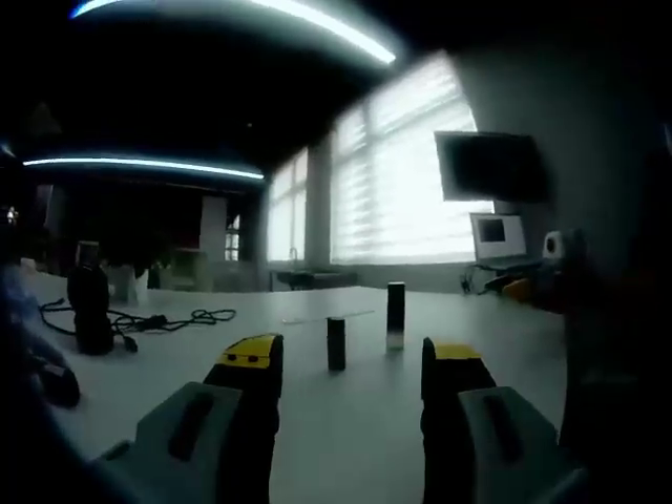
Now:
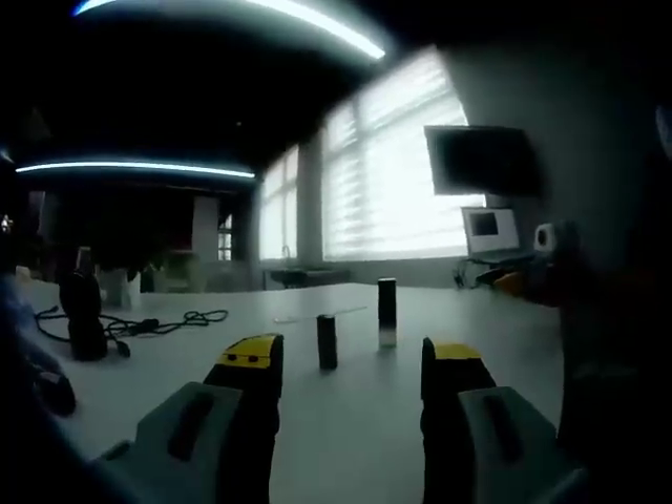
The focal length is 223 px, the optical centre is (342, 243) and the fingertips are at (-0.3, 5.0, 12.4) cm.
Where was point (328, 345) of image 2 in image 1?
[338, 347]
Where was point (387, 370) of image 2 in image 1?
[394, 372]
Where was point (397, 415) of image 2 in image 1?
[402, 417]
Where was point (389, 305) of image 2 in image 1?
[397, 308]
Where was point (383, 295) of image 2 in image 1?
[392, 299]
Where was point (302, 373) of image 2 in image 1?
[308, 374]
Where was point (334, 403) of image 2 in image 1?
[339, 404]
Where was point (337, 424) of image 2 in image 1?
[344, 424]
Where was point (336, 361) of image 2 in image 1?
[344, 363]
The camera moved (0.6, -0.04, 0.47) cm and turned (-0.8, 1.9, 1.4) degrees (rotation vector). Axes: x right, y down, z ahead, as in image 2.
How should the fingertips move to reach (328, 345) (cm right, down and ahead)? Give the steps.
Match in image 1: (338, 347)
Lens distortion: small
Without the rotation = (338, 347) rotated by (0.8, -1.9, -1.4) degrees = (333, 343)
Shift in x = 333 - 328 = 5 px, too small to triangulate
Depth by eye ~ 29.1 cm
Right of the camera ~ -1.9 cm
Down from the camera ~ 14.4 cm
From the fingertips = (right, down, depth) - fingertips = (-1.9, 14.4, 29.1) - (-0.3, 5.0, 12.4) = (-1.6, 9.4, 16.7) cm
Would closing now pinch that exact spot? no
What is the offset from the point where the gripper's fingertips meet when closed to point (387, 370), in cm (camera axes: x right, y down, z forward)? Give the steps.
Match in image 1: (394, 372)
Lens distortion: too large to triangulate
Depth by eye ~ 28.3 cm
Right of the camera ~ 6.6 cm
Down from the camera ~ 18.5 cm
From the fingertips = (right, down, depth) - fingertips = (6.6, 18.5, 28.3) - (-0.3, 5.0, 12.4) = (6.9, 13.5, 15.9) cm
Would closing now pinch that exact spot? no
